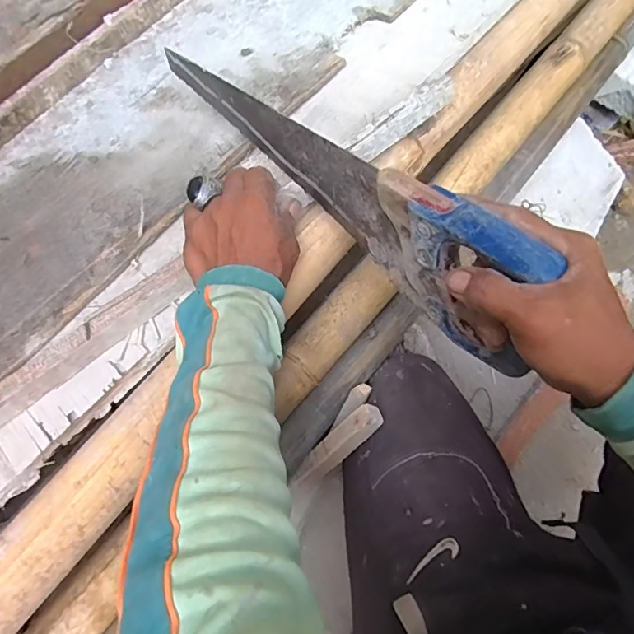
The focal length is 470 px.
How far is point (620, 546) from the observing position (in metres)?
0.459

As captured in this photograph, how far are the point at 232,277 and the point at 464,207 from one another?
186 mm

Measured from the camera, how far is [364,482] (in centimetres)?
49.7

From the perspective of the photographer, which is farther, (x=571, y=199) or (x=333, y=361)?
(x=571, y=199)

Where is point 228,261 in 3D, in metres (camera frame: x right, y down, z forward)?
(-0.073, -0.046, 0.392)

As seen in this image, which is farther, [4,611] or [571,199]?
[571,199]

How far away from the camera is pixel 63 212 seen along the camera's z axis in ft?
1.668

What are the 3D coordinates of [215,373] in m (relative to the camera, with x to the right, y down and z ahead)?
(-0.069, 0.038, 0.321)

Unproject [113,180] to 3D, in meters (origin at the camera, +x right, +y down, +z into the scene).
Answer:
(-0.224, -0.150, 0.520)

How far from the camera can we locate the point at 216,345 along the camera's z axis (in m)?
0.340

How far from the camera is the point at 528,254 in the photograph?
277 mm

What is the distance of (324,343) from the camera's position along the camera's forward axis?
507 mm

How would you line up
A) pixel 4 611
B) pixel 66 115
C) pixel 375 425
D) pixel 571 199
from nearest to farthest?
pixel 4 611, pixel 375 425, pixel 66 115, pixel 571 199

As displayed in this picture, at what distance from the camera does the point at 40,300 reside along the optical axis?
45.5cm

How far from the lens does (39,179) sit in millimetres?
542

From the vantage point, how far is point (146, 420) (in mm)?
394

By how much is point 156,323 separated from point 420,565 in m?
0.326

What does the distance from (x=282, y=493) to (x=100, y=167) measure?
17.03 inches

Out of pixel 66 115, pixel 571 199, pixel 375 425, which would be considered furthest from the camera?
pixel 571 199

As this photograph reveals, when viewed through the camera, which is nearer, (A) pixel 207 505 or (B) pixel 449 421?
(A) pixel 207 505

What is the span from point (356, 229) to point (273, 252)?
0.081 metres

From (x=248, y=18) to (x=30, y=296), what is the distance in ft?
1.484

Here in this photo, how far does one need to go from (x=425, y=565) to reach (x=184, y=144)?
0.494m
